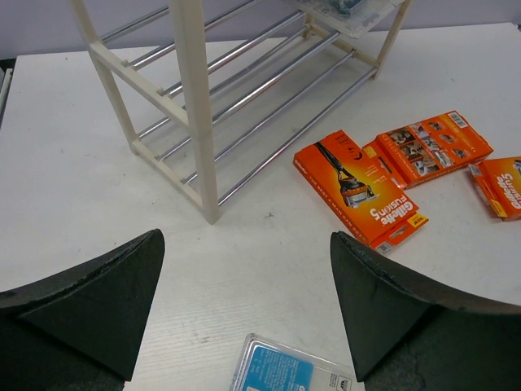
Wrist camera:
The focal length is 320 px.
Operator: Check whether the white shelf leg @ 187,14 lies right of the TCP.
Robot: no
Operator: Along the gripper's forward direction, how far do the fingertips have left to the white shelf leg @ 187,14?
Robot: approximately 5.0 in
